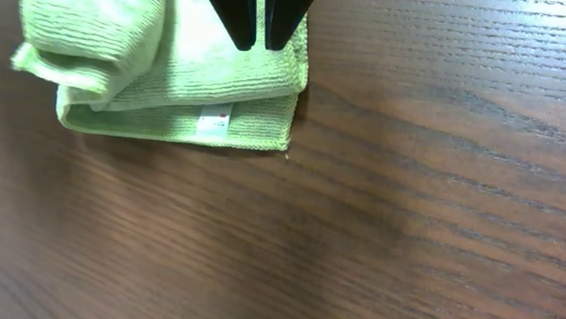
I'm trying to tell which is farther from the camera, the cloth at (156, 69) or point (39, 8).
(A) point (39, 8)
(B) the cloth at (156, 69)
(B) the cloth at (156, 69)
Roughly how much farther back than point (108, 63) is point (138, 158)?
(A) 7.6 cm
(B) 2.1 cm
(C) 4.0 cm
(A) 7.6 cm
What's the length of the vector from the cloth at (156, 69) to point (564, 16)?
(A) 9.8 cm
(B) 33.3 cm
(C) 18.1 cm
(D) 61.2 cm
(C) 18.1 cm
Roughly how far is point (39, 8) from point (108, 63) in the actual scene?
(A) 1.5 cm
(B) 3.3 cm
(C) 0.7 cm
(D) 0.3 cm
(B) 3.3 cm
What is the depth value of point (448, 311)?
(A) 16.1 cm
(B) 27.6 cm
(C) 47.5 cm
(A) 16.1 cm
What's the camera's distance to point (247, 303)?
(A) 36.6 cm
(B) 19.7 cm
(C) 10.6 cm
(B) 19.7 cm
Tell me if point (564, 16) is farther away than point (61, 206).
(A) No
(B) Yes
(A) No
